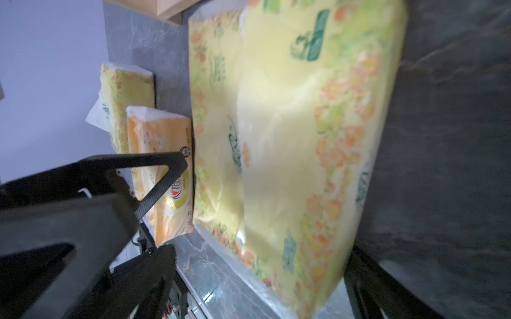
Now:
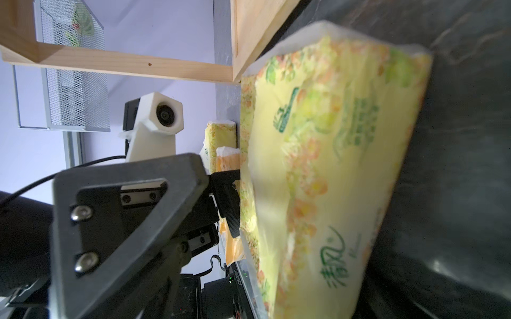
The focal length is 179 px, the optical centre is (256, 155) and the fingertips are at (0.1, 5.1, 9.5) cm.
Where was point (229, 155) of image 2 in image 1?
[154, 119]
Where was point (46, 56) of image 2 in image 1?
out of view
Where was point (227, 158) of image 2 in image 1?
[153, 124]
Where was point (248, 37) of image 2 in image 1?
out of view
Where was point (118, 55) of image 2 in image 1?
out of view
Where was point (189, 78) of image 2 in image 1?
out of view
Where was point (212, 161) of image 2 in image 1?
[119, 123]
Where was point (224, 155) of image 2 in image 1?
[147, 119]
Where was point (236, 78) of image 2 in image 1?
[166, 11]
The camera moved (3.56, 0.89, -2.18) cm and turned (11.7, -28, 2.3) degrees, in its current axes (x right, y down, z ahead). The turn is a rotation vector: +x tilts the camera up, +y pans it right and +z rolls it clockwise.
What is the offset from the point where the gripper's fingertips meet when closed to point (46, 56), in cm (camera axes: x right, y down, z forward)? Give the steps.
Match in image 1: out of view, so can't triangulate
Depth ~ 16.7 cm
Right of the camera ~ -19.6 cm
Down from the camera ~ -8.6 cm
Offset = (right, down, depth) - fingertips = (-19.6, -8.6, 16.7) - (0.1, 5.1, 9.5) = (-19.7, -13.7, 7.2) cm
Between the fingers? no
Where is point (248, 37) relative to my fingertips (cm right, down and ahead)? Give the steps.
Match in image 1: out of view, so can't triangulate
Depth ~ 15.8 cm
Right of the camera ~ -0.6 cm
Down from the camera ~ -9.8 cm
Offset = (right, down, depth) - fingertips = (-0.6, -9.8, 15.8) - (0.1, 5.1, 9.5) = (-0.7, -14.9, 6.3) cm
Between the fingers? no
